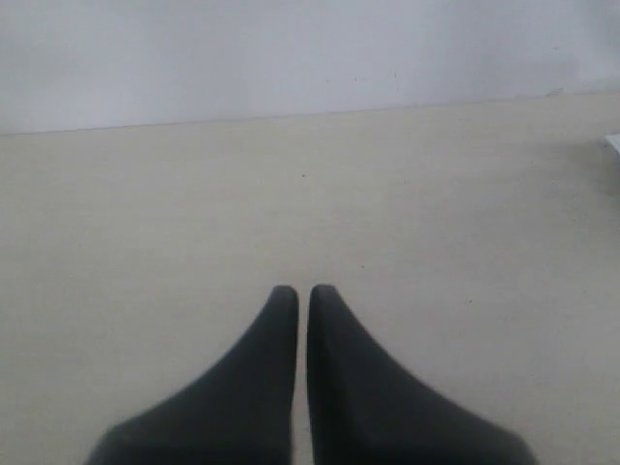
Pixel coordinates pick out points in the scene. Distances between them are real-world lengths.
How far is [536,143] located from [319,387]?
549mm

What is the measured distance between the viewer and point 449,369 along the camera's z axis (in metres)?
0.311

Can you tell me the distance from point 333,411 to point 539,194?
46.6 centimetres

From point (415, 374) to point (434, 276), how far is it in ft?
0.315

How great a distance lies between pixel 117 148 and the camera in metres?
0.617

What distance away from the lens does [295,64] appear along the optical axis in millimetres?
627

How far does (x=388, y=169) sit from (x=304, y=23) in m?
0.219

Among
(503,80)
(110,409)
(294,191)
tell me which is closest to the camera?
(110,409)

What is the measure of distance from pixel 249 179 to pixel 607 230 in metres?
0.348

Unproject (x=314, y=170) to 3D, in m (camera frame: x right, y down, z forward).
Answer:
(0.007, -0.045, 0.537)

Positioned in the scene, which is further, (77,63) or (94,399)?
(77,63)

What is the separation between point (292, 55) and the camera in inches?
24.40

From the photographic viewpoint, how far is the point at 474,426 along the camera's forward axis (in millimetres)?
59

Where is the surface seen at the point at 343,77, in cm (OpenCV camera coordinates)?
(4.7, -17.9, 64.1)

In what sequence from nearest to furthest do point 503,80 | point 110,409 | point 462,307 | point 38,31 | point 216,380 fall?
point 216,380, point 110,409, point 462,307, point 38,31, point 503,80

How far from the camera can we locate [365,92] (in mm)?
654

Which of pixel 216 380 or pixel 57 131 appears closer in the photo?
pixel 216 380

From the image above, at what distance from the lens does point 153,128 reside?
66.2 cm

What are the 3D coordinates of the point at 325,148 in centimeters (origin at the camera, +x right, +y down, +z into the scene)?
(2.0, -7.6, 57.9)

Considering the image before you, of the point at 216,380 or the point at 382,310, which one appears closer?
the point at 216,380

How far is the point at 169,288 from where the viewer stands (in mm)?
393

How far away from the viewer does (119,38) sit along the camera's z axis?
0.597 meters

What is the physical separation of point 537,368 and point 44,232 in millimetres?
445
